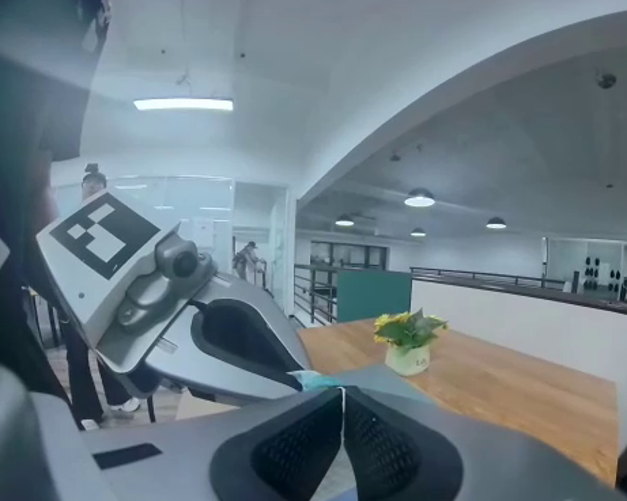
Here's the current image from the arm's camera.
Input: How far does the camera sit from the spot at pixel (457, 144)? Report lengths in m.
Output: Looks like 2.740 meters.
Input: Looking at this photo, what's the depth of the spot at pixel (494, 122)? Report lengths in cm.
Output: Roughly 205.6 centimeters from the viewpoint.
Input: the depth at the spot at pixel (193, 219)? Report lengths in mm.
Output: It's about 3074 millimeters away.
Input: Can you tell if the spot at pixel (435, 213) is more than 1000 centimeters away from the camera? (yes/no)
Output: No
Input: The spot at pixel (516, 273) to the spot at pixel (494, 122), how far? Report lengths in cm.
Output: Estimated: 370.7 centimeters.
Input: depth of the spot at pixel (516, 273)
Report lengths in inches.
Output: I'd say 140.4 inches.
